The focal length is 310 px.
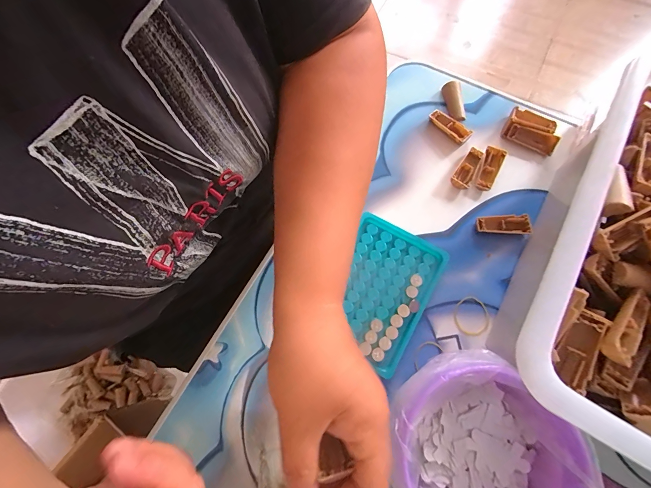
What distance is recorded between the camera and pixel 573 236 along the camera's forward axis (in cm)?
18.5

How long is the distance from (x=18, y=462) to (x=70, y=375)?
68.4cm

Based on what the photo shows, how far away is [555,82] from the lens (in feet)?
3.527

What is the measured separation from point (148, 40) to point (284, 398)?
19.4 centimetres

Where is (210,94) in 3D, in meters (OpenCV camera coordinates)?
(-0.065, -0.084, 0.173)

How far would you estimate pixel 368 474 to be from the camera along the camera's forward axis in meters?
0.169

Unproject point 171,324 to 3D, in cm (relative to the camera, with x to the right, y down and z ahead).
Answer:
(-17.4, 9.0, 34.7)

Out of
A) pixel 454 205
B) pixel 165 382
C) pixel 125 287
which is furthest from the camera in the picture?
pixel 165 382

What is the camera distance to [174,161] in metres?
0.179

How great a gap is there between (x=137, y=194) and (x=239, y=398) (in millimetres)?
198

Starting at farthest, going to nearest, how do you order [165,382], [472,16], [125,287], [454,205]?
[472,16]
[165,382]
[454,205]
[125,287]

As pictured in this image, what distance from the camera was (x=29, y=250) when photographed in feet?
0.489

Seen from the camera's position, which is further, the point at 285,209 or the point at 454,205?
the point at 454,205

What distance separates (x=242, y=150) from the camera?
0.681ft

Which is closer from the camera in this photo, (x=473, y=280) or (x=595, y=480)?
(x=595, y=480)

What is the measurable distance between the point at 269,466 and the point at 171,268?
7.10 inches

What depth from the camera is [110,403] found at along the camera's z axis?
713 millimetres

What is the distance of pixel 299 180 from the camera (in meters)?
0.211

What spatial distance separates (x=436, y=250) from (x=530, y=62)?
1204 mm

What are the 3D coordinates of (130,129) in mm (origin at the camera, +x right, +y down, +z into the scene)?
(-102, -60, 161)

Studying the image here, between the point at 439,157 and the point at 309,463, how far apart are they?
31.0 centimetres

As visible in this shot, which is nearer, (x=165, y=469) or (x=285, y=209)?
(x=165, y=469)

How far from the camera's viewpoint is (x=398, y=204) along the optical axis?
32.3 centimetres
